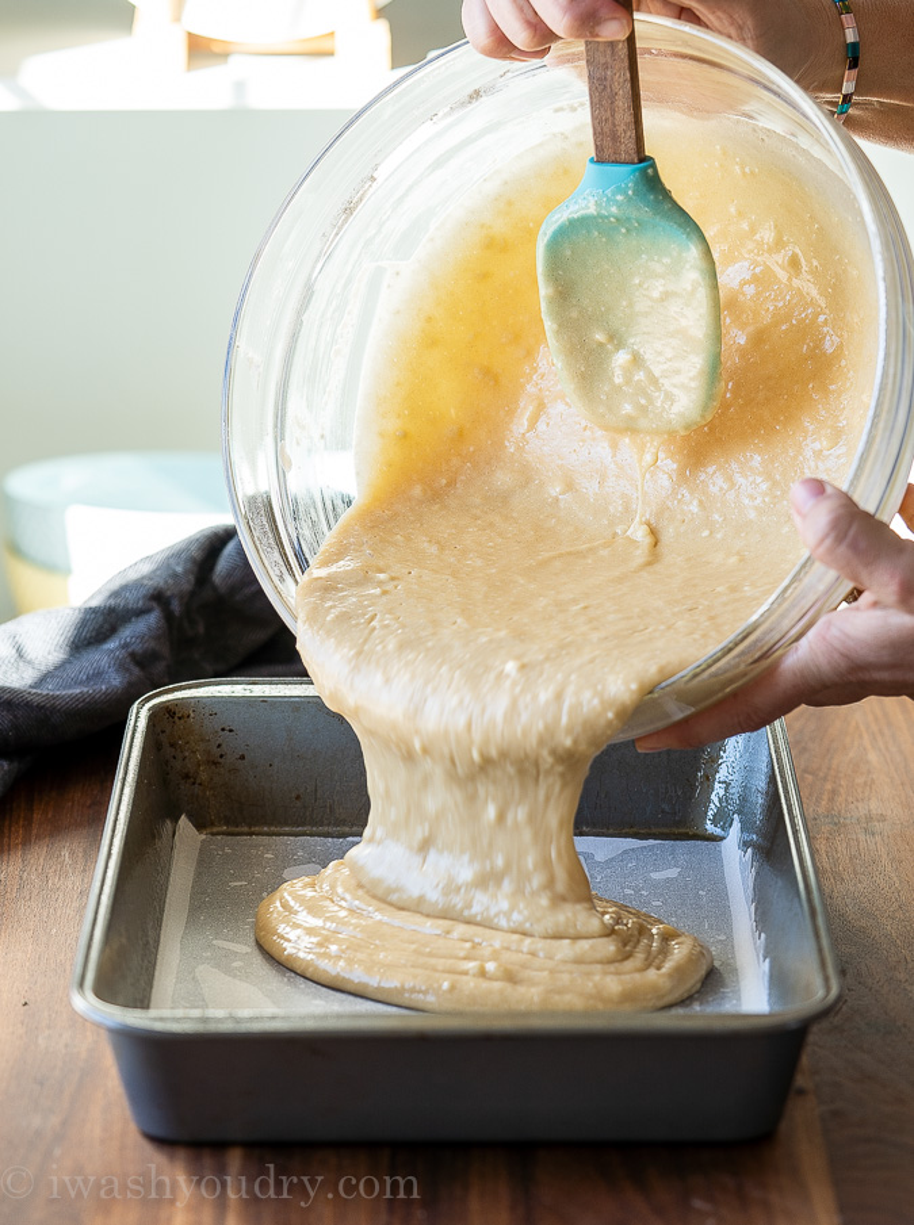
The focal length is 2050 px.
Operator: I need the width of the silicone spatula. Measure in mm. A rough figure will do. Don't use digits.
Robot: Fifty-three millimetres.
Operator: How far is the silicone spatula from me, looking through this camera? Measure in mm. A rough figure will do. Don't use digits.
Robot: Six hundred twenty-eight millimetres.
